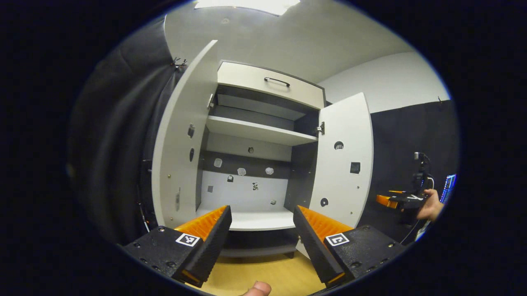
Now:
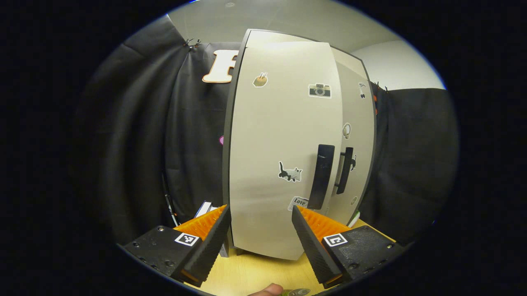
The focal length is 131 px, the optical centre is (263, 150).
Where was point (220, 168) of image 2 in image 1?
hidden
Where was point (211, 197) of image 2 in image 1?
hidden
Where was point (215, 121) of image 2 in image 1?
hidden
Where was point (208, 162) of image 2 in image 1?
hidden
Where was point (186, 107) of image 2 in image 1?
hidden
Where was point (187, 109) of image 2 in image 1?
hidden
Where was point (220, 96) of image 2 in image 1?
hidden
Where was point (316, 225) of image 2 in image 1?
on the gripper
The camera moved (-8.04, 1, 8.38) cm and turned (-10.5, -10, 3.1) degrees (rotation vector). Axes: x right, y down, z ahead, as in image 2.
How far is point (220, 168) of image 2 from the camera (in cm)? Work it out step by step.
Match in image 1: hidden, so can't triangulate
Depth ≈ 67.4 cm
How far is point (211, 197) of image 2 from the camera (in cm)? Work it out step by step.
Match in image 1: hidden, so can't triangulate
Depth ≈ 67.0 cm
